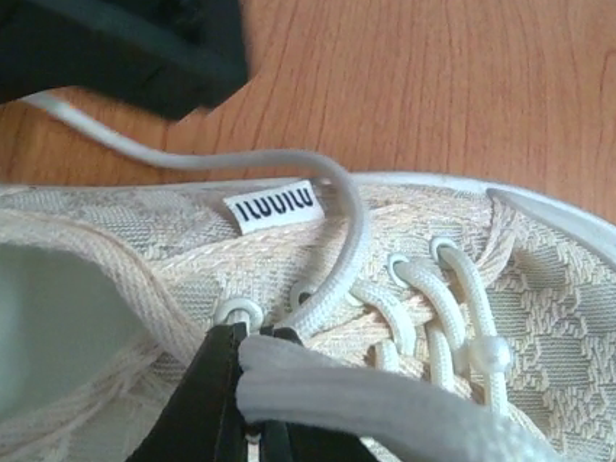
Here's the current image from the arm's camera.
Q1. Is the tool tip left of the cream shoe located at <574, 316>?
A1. Yes

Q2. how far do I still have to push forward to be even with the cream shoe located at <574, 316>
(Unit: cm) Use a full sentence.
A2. Ignoring sideways offset, the cream shoe located at <574, 316> is ahead of the fingertips along the gripper's axis by 4.6 cm.

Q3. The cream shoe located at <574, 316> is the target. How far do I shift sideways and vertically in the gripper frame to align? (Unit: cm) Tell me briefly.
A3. Move the gripper 8.5 cm right and 2.9 cm down.

